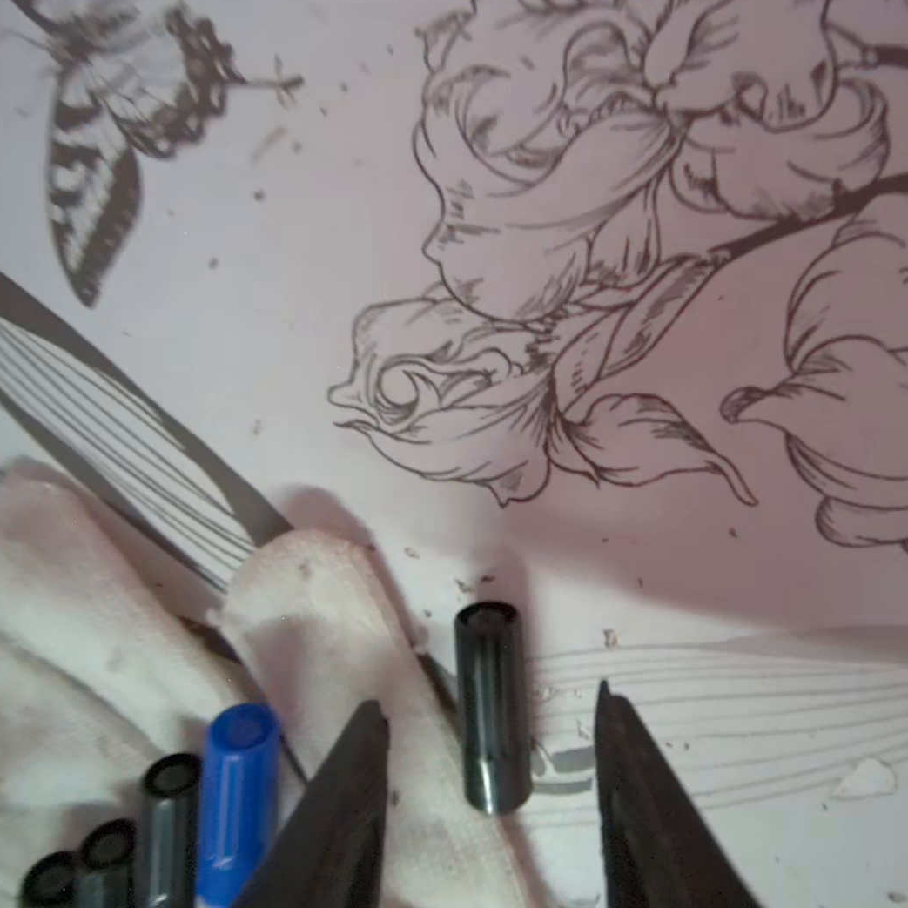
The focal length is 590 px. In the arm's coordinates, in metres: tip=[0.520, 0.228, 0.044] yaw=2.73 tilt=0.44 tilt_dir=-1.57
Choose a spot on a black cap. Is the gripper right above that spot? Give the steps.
Black cap: pixel (489, 622)
Where the gripper would land: (508, 684)
Offset right in the picture: about -0.003 m
Offset up in the picture: about 0.010 m
Picture right, in the arm's axes = (cos(yaw), sin(yaw)) = (cos(2.73), sin(2.73)) = (-0.916, 0.400)
Picture up, in the arm's axes = (-sin(yaw), cos(yaw)) = (-0.400, -0.916)
Move = offset right * picture right + offset up * picture up = -0.003 * (-0.916, 0.400) + 0.010 * (-0.400, -0.916) = (-0.001, -0.010) m
Target = tip + move = (0.520, 0.228) + (-0.001, -0.010) = (0.519, 0.218) m
Distance to move = sqrt((-0.001)^2 + (-0.010)^2) = 0.010 m
Lined up (within 0.02 m)? 0.010 < 0.02, so yes
